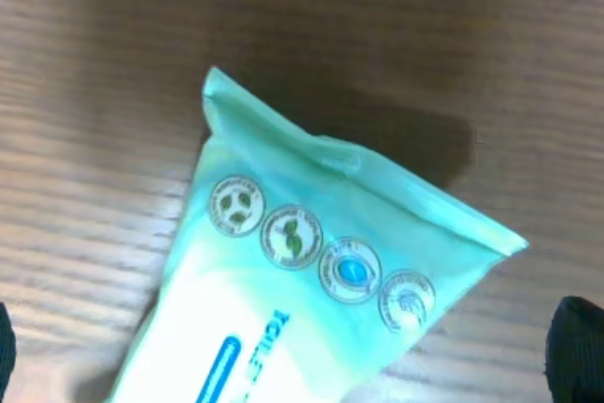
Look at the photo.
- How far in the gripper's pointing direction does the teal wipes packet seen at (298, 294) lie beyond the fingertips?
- about 22 mm
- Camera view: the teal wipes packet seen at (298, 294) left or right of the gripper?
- right
